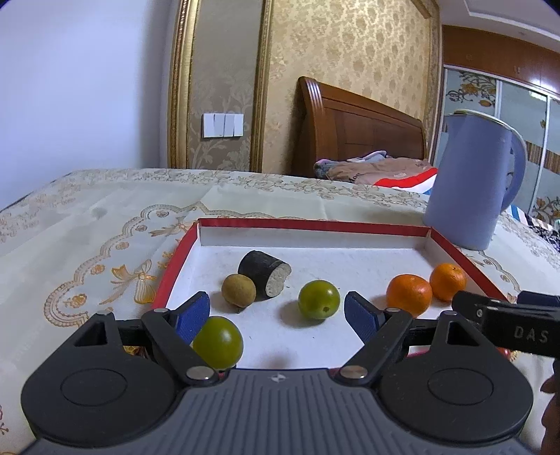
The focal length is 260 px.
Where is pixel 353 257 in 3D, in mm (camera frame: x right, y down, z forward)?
(92, 30, 308)

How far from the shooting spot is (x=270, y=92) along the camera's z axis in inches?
41.23

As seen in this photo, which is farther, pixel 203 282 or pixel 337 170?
pixel 337 170

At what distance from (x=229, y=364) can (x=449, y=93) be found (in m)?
4.030

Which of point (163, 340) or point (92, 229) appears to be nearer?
point (163, 340)

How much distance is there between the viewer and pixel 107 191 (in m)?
0.451

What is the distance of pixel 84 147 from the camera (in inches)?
26.40

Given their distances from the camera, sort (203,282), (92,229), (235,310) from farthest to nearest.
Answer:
(92,229) → (203,282) → (235,310)

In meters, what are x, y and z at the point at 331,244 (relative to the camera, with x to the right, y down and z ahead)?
(0.067, 0.015, 0.321)

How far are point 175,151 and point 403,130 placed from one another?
6.036 ft

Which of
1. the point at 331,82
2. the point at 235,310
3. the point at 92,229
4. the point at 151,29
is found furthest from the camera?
the point at 331,82

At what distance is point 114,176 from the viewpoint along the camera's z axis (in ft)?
1.814

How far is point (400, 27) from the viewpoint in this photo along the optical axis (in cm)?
152.6

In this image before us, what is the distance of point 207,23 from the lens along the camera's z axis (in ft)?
2.280

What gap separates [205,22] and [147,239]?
0.859 m

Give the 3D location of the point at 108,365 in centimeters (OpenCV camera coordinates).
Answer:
(-4.6, 3.6, 5.4)

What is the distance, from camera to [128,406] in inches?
1.66

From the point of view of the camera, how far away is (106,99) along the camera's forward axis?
659mm

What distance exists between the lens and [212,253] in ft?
0.945

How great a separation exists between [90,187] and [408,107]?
2491 millimetres

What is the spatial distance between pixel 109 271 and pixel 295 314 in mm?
199

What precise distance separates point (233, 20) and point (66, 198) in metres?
0.860

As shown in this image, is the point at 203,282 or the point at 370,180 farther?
the point at 370,180
